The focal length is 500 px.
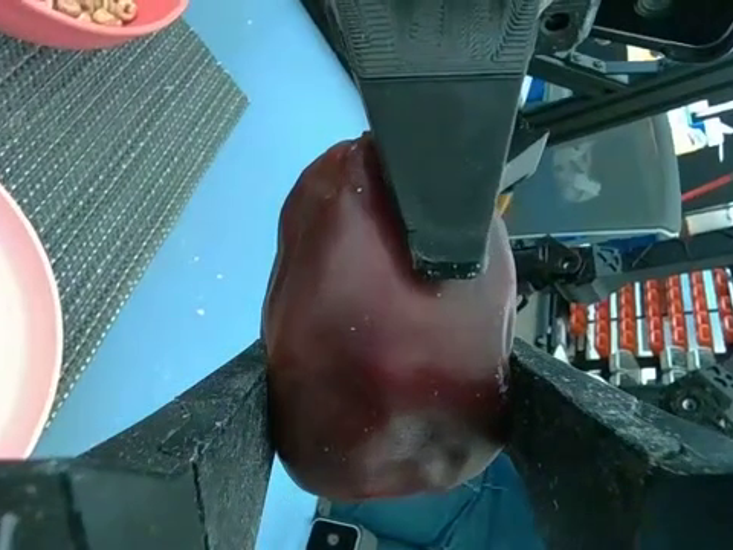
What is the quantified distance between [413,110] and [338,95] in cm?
43.7

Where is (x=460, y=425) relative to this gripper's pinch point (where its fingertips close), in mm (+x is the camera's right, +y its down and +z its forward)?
(13, 8, -17)

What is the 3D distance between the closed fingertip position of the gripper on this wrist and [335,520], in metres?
0.308

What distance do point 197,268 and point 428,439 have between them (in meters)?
0.265

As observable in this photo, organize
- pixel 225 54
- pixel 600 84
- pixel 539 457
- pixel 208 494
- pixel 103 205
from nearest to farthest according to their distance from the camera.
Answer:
pixel 208 494 < pixel 539 457 < pixel 103 205 < pixel 225 54 < pixel 600 84

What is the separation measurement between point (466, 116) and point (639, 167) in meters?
1.214

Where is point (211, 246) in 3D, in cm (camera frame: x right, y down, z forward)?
(-10.7, -1.9, 33.5)

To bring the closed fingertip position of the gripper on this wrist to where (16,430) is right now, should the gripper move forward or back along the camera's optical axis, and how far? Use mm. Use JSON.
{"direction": "forward", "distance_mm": 92}

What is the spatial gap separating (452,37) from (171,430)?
77 millimetres

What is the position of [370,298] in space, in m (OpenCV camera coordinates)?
(0.001, 0.004, 0.088)

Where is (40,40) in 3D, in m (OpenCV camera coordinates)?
(-0.151, -0.109, 0.221)

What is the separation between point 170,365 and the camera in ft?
0.971

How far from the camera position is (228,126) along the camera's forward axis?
36.5 centimetres

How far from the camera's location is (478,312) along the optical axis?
9.0 centimetres

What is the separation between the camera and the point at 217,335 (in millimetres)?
329

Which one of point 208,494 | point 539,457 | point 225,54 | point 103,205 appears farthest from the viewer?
point 225,54

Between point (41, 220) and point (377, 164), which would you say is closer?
point (377, 164)

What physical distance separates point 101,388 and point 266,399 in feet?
0.706

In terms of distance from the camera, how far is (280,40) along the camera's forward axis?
431 millimetres

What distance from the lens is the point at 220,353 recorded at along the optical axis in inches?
12.92

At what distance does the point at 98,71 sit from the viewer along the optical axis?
0.933 feet

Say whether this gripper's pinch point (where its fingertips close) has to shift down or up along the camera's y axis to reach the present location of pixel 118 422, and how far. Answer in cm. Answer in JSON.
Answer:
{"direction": "down", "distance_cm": 6.1}

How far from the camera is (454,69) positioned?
3.37 inches

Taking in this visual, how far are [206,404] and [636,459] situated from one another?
0.058 m

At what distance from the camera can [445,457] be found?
94 millimetres

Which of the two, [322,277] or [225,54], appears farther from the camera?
[225,54]

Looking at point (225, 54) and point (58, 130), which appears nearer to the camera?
point (58, 130)
